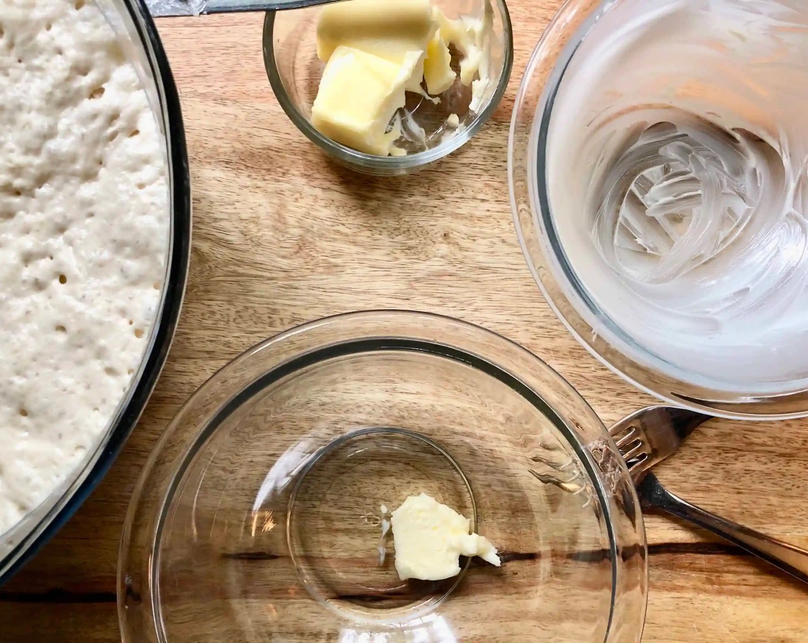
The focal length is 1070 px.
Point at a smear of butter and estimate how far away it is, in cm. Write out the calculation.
Location: (434, 539)
Endpoints: (390, 522), (499, 562)
Span in the image = sqrt((499 - 390)^2 + (562 - 522)^2) = 116 px
Real span ≈ 4.4 cm
Depth = focal length * real span / span in the image = 1070 * 4.4 / 116 = 40.6 cm
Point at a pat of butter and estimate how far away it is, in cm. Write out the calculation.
Location: (361, 99)
Endpoints: (345, 144), (376, 55)
Span in the image = sqrt((376 - 345)^2 + (144 - 55)^2) = 94 px
Real span ≈ 3.4 cm
Depth = focal length * real span / span in the image = 1070 * 3.4 / 94 = 38.7 cm
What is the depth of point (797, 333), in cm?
37.0
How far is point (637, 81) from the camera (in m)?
0.375
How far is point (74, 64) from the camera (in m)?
0.347
